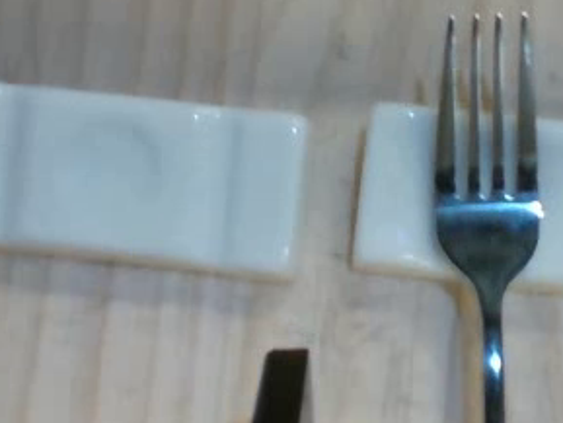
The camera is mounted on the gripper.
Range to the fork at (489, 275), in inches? 12 in
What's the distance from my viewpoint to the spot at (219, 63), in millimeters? 337 mm
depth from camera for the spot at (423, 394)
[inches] 12 in
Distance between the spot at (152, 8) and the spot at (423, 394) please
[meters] 0.13 m
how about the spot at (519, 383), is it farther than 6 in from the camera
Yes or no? yes
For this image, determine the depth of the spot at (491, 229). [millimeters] 294 mm
